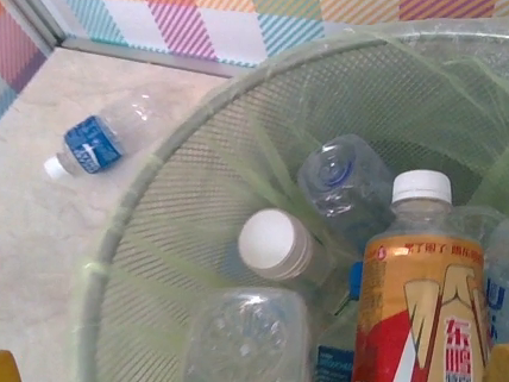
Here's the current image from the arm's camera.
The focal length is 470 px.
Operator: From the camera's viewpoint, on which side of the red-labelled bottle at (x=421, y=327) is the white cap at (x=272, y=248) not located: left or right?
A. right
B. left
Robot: A.
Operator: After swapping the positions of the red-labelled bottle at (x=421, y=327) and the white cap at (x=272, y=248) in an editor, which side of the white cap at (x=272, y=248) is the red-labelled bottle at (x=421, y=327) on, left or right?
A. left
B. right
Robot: A.
